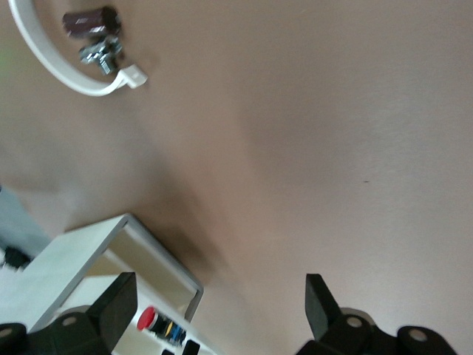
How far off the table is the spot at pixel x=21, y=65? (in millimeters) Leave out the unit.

0

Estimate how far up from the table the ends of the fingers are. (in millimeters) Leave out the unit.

226

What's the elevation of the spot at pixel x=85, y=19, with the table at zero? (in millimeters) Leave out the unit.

25

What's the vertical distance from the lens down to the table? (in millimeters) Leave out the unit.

297

